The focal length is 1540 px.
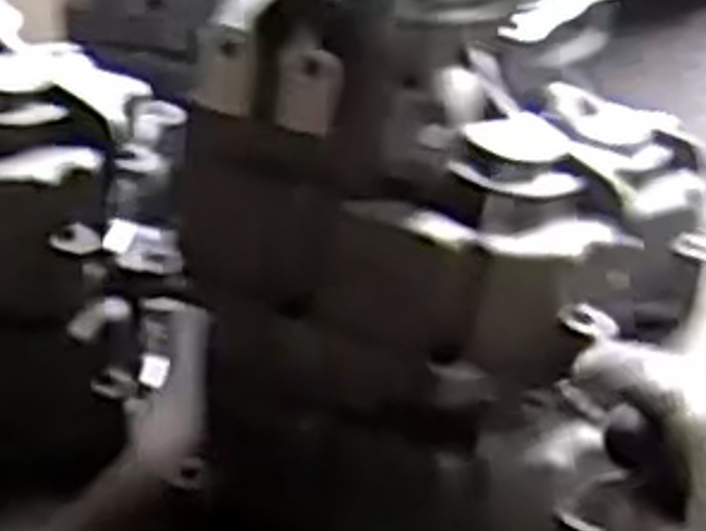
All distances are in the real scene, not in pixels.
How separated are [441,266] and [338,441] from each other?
11.0cm

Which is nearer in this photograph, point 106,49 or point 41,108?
point 41,108

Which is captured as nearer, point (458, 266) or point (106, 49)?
point (458, 266)

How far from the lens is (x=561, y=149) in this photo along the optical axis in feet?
2.382

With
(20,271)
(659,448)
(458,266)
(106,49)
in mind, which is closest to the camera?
(659,448)

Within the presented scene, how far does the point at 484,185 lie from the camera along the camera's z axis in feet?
2.326

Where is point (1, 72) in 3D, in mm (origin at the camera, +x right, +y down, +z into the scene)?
(-179, -98, 772)

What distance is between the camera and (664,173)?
96.4cm

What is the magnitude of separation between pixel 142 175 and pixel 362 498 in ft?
0.680

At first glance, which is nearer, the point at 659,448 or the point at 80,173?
the point at 659,448

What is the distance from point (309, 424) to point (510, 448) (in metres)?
0.100

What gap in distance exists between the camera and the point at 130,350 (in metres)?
0.869

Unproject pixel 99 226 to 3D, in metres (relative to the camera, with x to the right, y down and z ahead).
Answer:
(-0.134, -0.021, 0.806)

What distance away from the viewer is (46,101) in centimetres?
76.8

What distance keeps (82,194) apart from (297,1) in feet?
0.526

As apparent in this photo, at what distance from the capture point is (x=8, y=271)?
78.3 centimetres

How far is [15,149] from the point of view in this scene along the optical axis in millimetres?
758

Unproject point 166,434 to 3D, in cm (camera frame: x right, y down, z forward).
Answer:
(-10.8, 9.7, 89.6)

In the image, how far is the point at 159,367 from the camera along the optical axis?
91.3 centimetres

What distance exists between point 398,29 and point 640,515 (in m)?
0.265

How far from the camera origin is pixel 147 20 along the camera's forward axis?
1029mm

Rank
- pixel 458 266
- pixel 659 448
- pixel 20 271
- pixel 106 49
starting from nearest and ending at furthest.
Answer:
pixel 659 448 < pixel 458 266 < pixel 20 271 < pixel 106 49

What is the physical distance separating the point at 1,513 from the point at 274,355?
189 millimetres
